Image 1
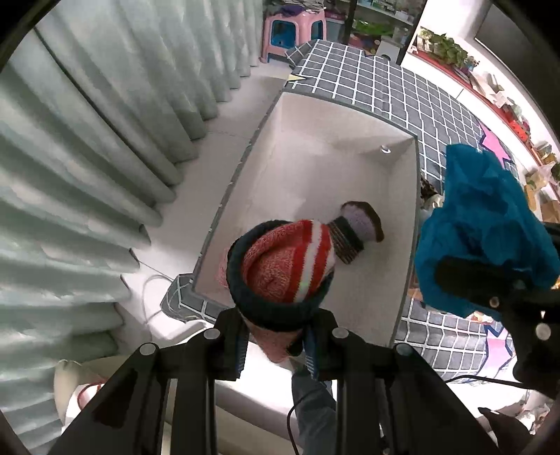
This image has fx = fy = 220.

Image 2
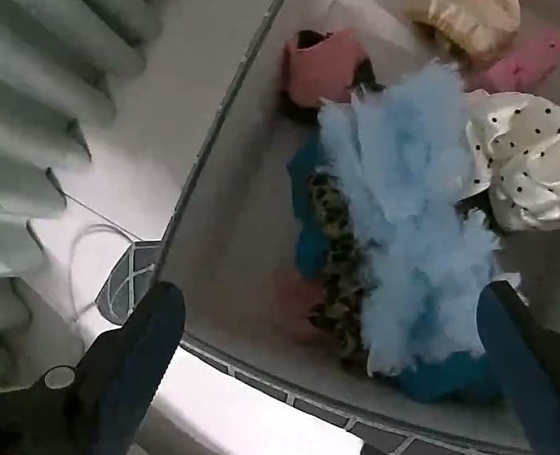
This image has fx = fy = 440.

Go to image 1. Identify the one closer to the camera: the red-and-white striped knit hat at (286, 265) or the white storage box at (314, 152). the red-and-white striped knit hat
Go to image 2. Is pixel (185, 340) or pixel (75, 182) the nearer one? pixel (185, 340)
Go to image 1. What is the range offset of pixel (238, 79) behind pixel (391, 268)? 77.3 cm
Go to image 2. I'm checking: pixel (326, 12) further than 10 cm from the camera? yes
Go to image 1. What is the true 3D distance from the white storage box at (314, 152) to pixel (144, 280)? 88.2 cm
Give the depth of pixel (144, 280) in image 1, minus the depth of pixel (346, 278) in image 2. 61.5 cm
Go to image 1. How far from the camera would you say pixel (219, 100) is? 100.1 cm
